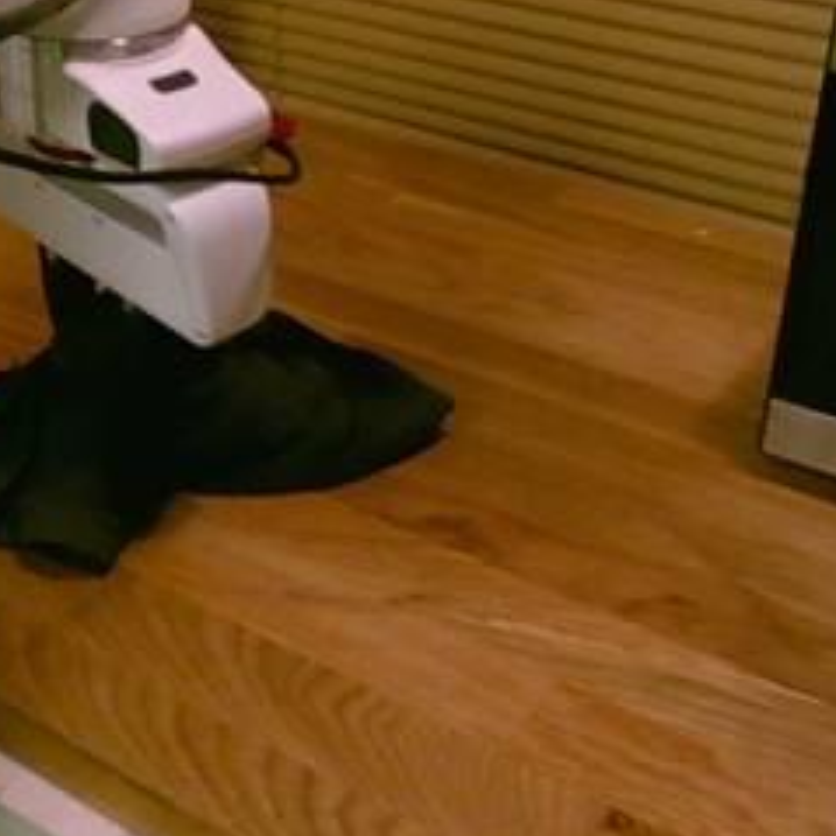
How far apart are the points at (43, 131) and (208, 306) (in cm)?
10.1
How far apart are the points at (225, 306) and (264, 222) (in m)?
0.039
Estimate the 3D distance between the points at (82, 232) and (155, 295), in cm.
5.5
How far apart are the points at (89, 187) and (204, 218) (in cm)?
8.2
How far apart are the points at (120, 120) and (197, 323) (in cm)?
9.2
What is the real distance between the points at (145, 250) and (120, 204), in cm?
2.4
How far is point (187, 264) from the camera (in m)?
0.572
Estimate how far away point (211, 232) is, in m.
0.568
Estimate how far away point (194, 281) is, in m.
0.575
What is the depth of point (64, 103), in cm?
56.6
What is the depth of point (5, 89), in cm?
58.4
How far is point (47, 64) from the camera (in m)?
0.563
